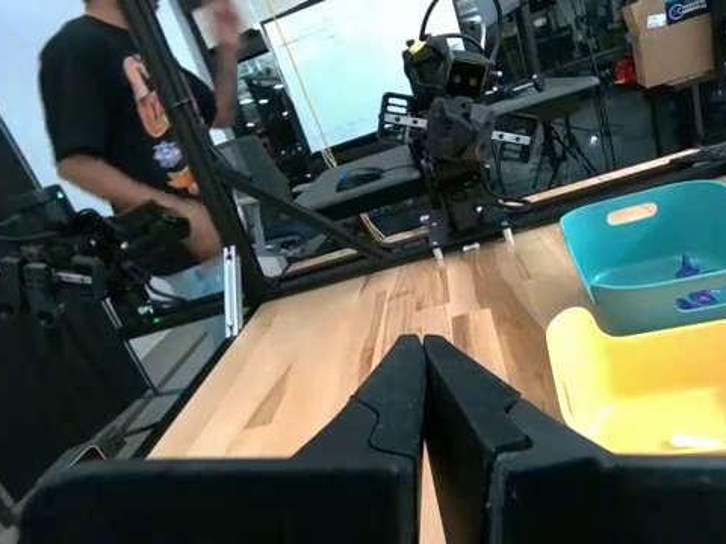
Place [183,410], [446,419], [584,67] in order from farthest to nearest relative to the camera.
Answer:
[584,67] > [183,410] > [446,419]

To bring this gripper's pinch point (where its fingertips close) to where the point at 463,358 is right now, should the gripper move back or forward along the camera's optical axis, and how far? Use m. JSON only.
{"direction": "back", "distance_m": 0.020}

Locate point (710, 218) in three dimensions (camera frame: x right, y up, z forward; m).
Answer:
(0.326, 0.051, 0.443)

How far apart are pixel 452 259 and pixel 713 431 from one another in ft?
1.480

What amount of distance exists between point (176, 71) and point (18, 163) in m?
2.068

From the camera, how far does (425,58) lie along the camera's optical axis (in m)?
0.613

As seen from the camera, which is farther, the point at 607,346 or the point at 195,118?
the point at 195,118

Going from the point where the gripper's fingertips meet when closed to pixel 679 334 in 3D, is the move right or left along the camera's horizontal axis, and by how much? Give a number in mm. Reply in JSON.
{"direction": "right", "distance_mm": 189}

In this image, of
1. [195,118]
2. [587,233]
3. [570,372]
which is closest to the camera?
[570,372]

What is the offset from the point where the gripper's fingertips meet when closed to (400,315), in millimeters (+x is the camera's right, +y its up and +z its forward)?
(32, -34, 485)

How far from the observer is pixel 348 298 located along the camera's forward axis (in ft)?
2.309

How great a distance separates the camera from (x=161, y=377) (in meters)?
2.888

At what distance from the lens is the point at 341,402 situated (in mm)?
460

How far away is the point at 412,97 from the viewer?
1.931 ft

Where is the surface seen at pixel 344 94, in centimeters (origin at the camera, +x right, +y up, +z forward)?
(-11.8, 114.9, 315.0)

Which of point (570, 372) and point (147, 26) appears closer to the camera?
point (570, 372)

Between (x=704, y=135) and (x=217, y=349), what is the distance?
3.756 metres

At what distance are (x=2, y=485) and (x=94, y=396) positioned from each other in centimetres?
52.6

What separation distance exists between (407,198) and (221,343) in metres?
0.604

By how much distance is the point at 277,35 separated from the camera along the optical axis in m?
3.126

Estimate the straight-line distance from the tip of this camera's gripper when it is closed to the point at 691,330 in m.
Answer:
0.274

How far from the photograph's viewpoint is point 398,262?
76.2cm

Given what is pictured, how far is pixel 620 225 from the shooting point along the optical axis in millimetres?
485

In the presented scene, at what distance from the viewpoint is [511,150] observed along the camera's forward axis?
589 mm

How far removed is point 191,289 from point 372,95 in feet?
8.325

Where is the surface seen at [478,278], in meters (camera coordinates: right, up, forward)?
(0.148, -0.009, 0.616)
